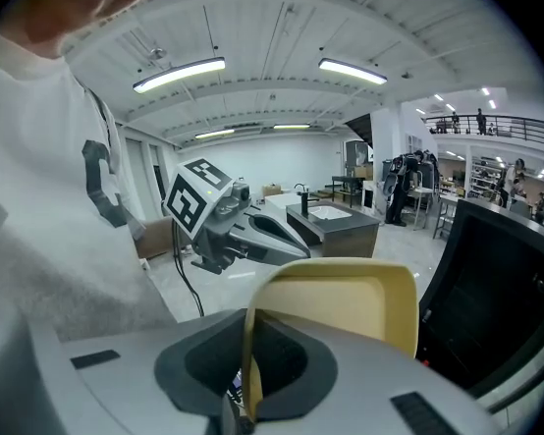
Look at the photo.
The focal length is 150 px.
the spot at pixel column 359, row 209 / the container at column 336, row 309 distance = 417 centimeters.
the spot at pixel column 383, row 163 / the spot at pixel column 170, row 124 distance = 521 centimeters.
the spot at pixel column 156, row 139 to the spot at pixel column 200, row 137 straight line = 141 centimeters.
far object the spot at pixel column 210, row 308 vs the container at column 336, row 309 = The spot at pixel column 210, row 308.
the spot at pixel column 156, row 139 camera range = 306 centimeters.
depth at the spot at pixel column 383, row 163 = 310 centimeters.
